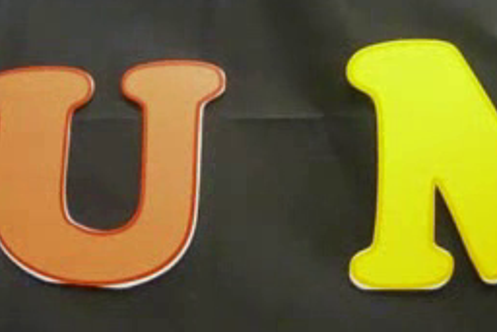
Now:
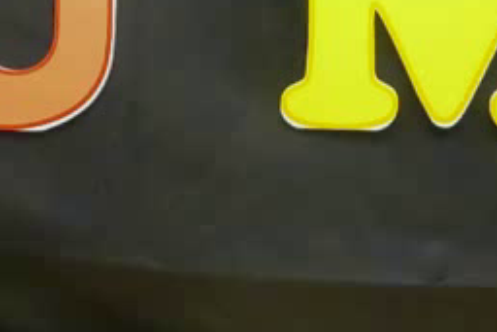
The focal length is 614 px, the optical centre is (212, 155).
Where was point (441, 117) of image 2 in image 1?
[490, 275]
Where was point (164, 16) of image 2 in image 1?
[245, 185]
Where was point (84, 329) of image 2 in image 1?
out of view
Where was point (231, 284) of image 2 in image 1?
out of view
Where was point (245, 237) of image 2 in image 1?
out of view
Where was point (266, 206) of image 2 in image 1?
out of view
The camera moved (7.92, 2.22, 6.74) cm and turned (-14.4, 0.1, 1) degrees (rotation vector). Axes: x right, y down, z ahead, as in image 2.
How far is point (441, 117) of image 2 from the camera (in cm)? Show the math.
Same point in image 1: (490, 275)
Lens distortion: too large to triangulate
Estimated depth ~ 50.4 cm
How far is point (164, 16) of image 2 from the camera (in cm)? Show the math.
Same point in image 1: (245, 185)
Lens distortion: too large to triangulate
Estimated depth ~ 56.8 cm
